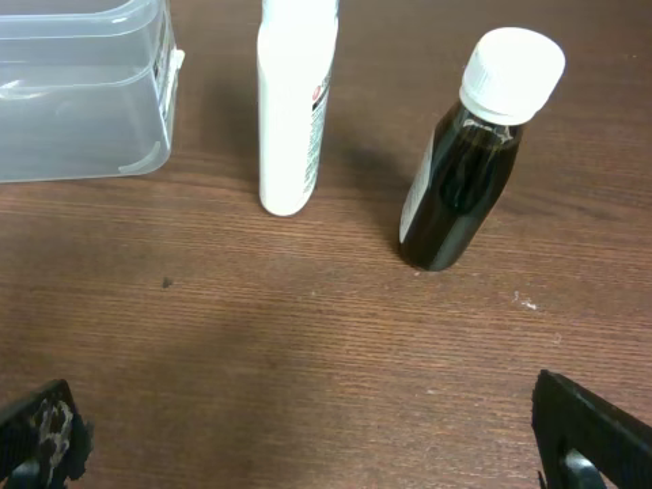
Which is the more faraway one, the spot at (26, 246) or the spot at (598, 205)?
The spot at (598, 205).
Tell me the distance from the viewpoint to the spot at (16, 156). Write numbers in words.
Twenty-three centimetres.
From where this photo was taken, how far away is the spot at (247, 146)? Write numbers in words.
Twenty-eight centimetres.
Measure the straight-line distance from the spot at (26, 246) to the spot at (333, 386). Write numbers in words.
Seventeen centimetres.
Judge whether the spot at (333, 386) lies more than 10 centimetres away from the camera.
Yes.
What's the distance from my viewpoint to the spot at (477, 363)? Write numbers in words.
Twenty-one centimetres.
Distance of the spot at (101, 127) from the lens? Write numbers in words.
Twenty-two centimetres.
